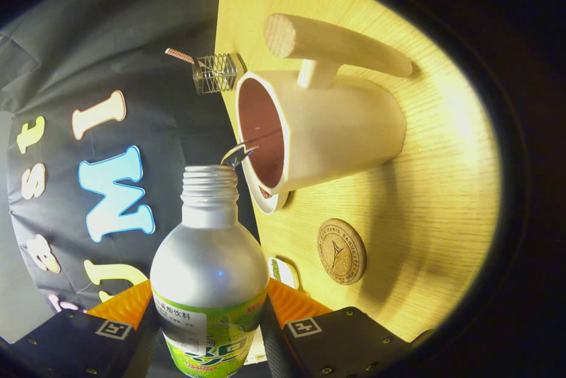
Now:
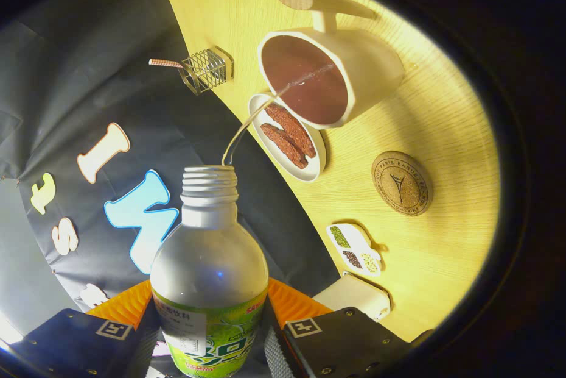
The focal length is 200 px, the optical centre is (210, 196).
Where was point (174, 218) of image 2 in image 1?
[139, 197]
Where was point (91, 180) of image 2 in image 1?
[78, 136]
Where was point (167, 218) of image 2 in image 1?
[132, 195]
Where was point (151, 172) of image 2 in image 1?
[133, 148]
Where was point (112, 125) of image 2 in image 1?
[117, 92]
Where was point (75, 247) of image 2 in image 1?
[39, 195]
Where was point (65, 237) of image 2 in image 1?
[33, 182]
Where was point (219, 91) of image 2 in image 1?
[225, 96]
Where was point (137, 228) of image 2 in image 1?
[101, 196]
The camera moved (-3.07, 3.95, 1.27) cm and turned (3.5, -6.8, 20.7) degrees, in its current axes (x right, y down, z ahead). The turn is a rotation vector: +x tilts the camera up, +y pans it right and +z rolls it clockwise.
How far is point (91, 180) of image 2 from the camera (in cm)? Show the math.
In image 1: (78, 136)
Lens distortion: too large to triangulate
Estimated depth ~ 71.2 cm
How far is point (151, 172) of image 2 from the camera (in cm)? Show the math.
In image 1: (133, 148)
Lens distortion: too large to triangulate
Estimated depth ~ 65.9 cm
